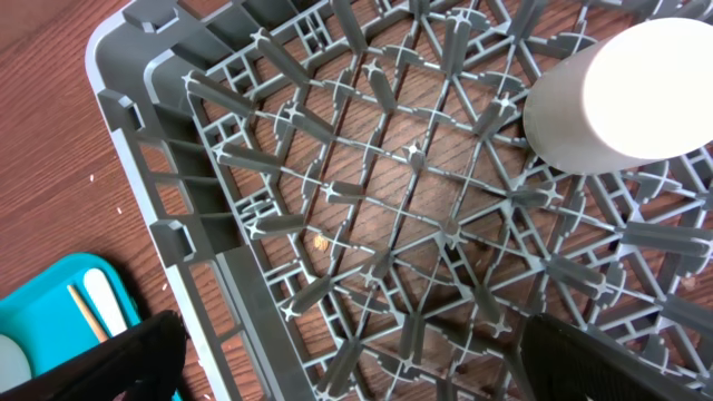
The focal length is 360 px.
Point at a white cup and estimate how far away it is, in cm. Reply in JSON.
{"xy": [630, 95], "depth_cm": 15.7}
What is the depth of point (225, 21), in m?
0.27
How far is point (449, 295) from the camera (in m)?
0.27
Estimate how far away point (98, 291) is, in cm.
33.7
